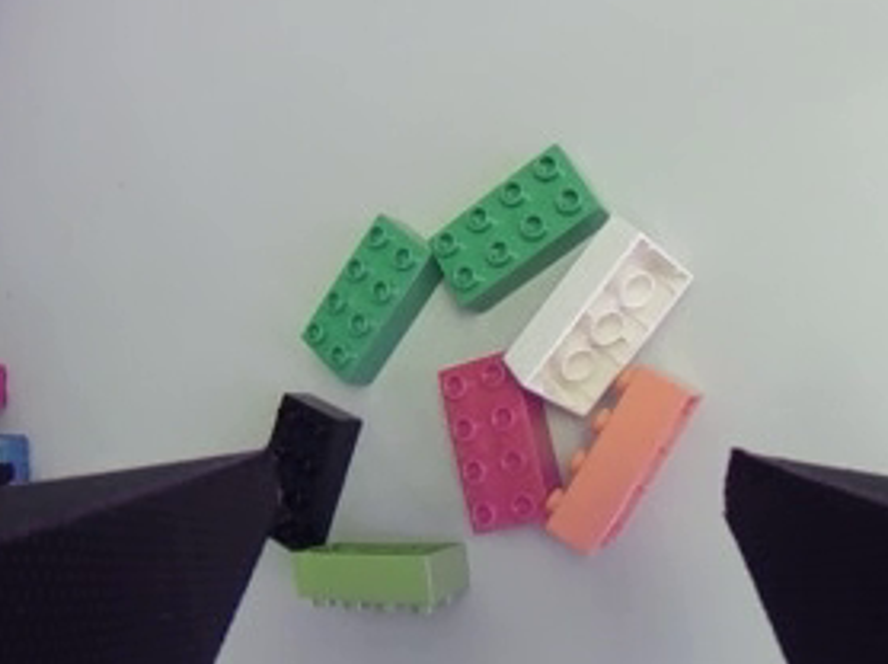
Q1. Camera stays still; the orange brick @ column 614, row 467 moves. Right or left to be horizontally centred?
Options: left | right
A1. left

Q2. Is the measured width of the pink large brick @ column 509, row 467 above 2 centimetres?
Options: Yes | No
A2. Yes

